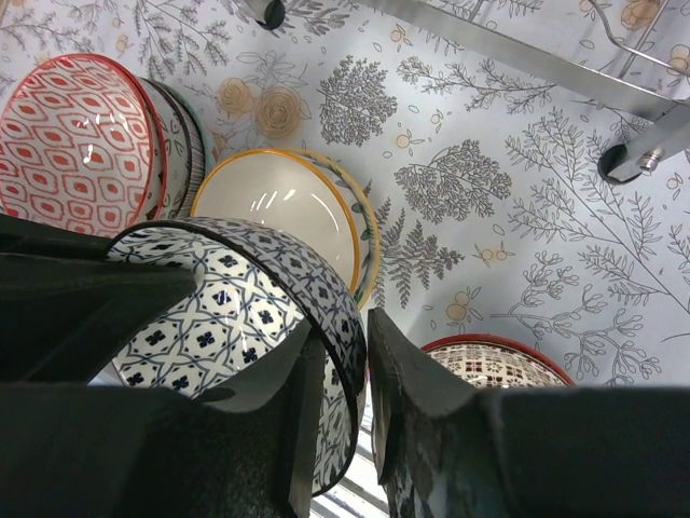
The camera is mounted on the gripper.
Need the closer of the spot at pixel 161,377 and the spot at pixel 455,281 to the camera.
The spot at pixel 161,377
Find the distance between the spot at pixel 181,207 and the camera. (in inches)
10.2in
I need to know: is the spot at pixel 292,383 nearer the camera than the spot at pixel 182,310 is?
Yes
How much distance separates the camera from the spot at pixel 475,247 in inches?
11.0in
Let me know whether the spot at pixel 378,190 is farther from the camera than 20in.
No
